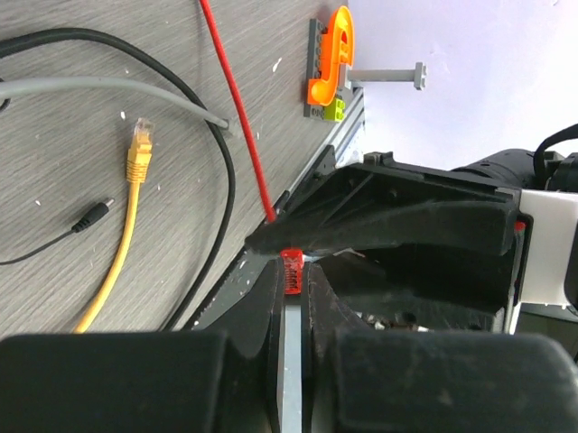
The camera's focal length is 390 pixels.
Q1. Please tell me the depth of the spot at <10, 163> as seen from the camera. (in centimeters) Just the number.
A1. 20.5

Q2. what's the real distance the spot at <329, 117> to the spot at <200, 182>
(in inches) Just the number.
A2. 11.4

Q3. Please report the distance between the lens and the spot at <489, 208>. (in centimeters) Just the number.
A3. 16.7

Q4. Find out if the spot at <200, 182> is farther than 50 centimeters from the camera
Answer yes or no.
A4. no

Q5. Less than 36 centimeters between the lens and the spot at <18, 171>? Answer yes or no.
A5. yes

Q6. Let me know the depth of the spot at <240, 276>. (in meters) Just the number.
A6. 0.441

